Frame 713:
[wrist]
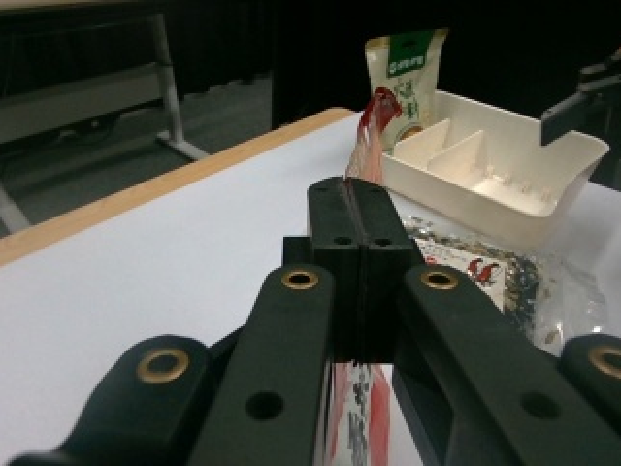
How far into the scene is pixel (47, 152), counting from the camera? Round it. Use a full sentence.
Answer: Pixel (47, 152) lies at roughly 2.0 meters from the camera.
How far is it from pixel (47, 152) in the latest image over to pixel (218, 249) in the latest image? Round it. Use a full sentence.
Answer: Pixel (47, 152) in the latest image and pixel (218, 249) in the latest image are 2.0 meters apart.
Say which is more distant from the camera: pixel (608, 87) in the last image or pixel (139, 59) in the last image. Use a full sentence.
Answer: Ranking pixel (608, 87) in the last image and pixel (139, 59) in the last image by depth, the farther comes out as pixel (139, 59) in the last image.
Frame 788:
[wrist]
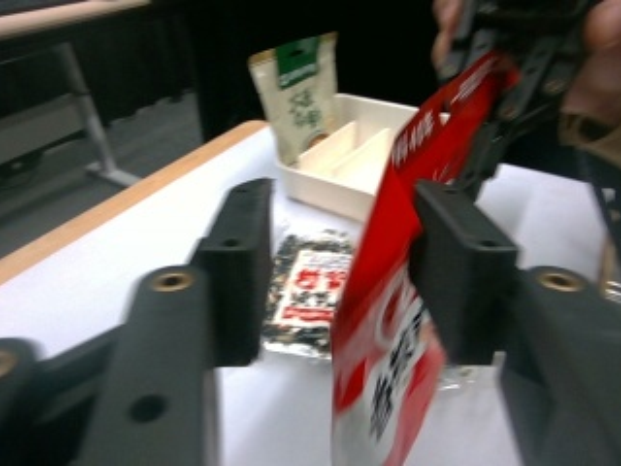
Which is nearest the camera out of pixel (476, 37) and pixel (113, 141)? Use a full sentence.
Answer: Looking at pixel (476, 37) and pixel (113, 141), the camera sits closer to pixel (476, 37).
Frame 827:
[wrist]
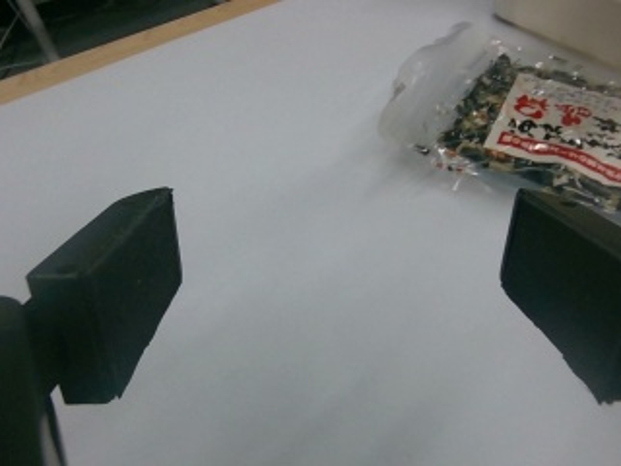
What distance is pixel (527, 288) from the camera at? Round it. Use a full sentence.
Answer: From the lens, pixel (527, 288) is about 0.1 meters away.
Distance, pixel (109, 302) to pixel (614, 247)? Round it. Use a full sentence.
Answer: Pixel (109, 302) and pixel (614, 247) are 0.1 meters apart.
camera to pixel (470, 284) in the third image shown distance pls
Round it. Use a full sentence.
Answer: Relative to the camera, pixel (470, 284) in the third image shown sits at a depth of 0.2 meters.
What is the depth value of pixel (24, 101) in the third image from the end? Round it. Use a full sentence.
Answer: The camera's distance to pixel (24, 101) in the third image from the end comes out to 1.5 meters.
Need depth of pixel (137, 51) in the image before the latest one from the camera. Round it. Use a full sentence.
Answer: The picture puts pixel (137, 51) in the image before the latest one at a depth of 2.4 meters.
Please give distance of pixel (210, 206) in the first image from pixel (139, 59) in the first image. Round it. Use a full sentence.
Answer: The distance of pixel (210, 206) in the first image from pixel (139, 59) in the first image is about 2.0 meters.
